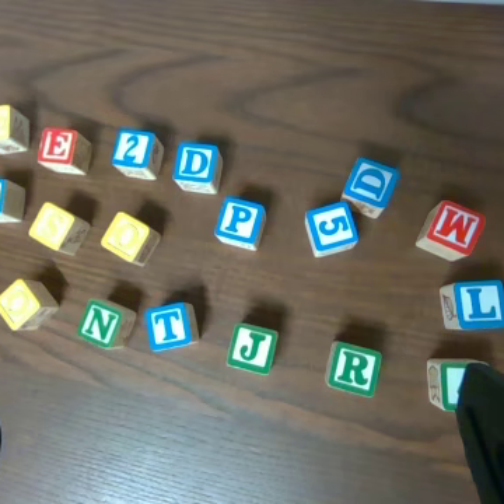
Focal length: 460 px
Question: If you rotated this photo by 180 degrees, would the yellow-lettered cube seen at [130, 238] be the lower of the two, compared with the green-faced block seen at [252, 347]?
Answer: yes

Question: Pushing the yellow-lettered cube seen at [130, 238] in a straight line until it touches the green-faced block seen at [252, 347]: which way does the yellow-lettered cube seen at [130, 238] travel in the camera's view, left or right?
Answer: right

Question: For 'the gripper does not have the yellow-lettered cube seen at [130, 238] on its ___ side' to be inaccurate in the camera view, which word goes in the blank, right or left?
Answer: left

